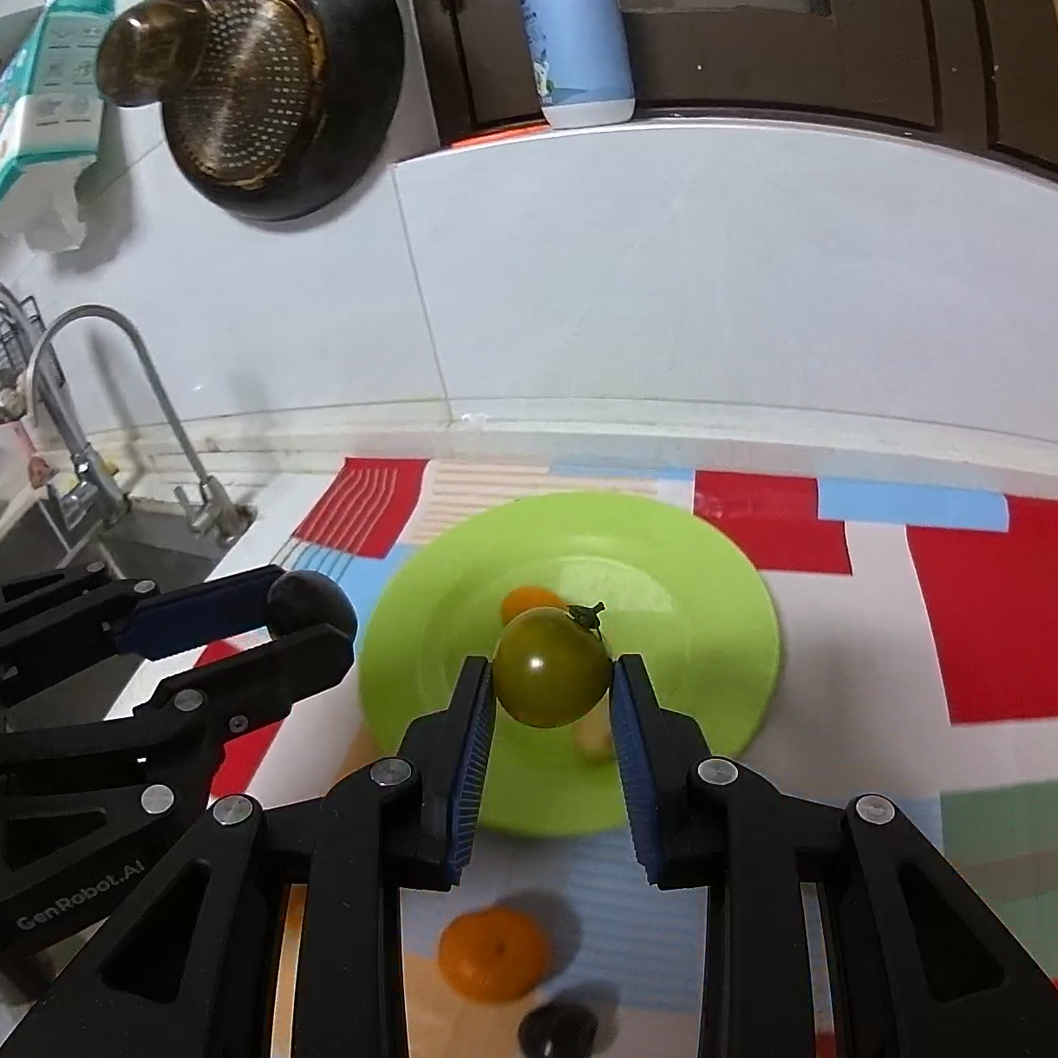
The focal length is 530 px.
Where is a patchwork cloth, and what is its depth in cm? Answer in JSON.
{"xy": [994, 664], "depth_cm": 21.7}
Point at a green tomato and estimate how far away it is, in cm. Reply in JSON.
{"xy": [551, 668], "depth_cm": 10.7}
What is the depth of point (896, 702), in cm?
22.0
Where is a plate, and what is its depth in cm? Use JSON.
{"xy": [685, 602], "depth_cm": 28.3}
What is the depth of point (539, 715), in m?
0.110
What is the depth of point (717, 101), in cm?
25.6
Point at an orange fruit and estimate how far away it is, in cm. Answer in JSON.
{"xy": [493, 954], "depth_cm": 14.0}
